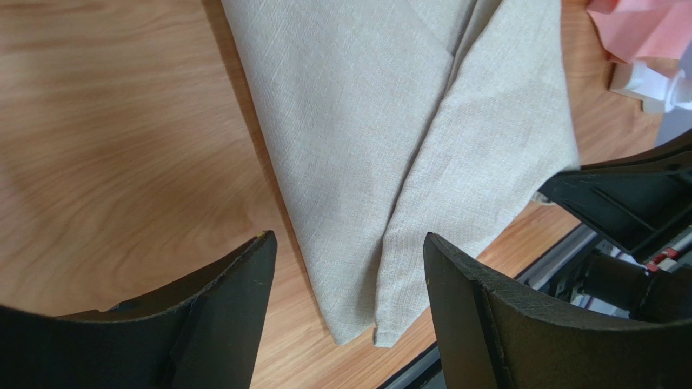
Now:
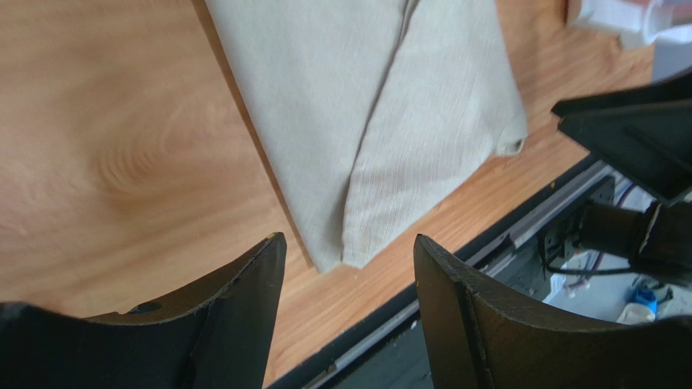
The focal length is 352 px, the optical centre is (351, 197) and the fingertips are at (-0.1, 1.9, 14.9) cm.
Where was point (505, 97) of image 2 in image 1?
[560, 148]
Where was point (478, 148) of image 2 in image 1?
[516, 204]
